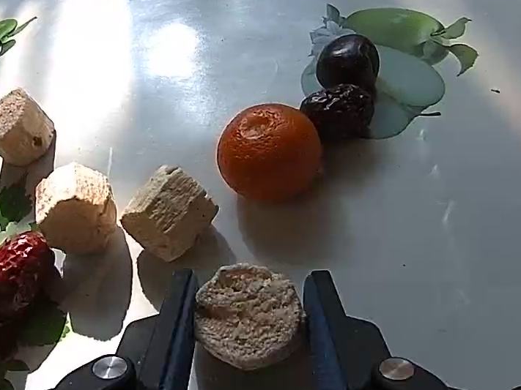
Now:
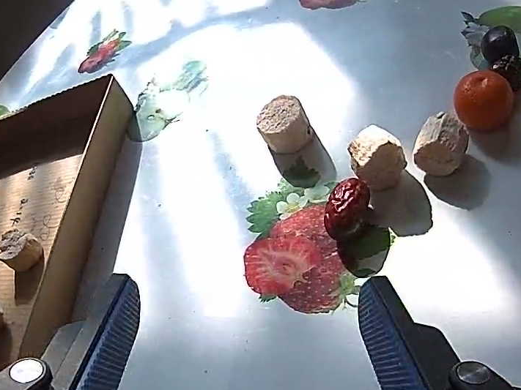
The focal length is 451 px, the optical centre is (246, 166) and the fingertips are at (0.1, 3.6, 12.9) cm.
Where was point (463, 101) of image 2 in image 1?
[226, 151]
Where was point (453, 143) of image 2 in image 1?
[172, 220]
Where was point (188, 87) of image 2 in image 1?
out of view
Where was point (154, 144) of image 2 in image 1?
out of view
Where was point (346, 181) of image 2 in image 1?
[21, 236]
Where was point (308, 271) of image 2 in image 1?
out of view
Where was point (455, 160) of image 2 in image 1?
[176, 244]
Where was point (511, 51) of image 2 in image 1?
[357, 79]
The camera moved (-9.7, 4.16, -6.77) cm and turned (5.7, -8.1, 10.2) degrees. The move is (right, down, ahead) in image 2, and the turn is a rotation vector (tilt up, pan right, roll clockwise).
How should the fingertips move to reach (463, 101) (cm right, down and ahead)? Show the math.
Match in image 1: (226, 151)
Lens distortion: too large to triangulate
Depth by eye ≈ 21.0 cm
Right of the camera ≈ 11.1 cm
Down from the camera ≈ -3.3 cm
From the fingertips = (right, down, depth) − fingertips = (11.1, -3.3, 21.0) − (0.1, 3.6, 12.9) = (11.0, -6.9, 8.1) cm
Is that point where the fingertips would close? no
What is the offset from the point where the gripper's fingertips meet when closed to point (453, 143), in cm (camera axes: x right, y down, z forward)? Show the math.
Match in image 1: (172, 220)
Lens distortion: too large to triangulate
Depth by eye ≈ 19.7 cm
Right of the camera ≈ 9.8 cm
Down from the camera ≈ -1.1 cm
From the fingertips = (right, down, depth) − fingertips = (9.8, -1.1, 19.7) − (0.1, 3.6, 12.9) = (9.7, -4.7, 6.8) cm
Is that point where the fingertips would close? no
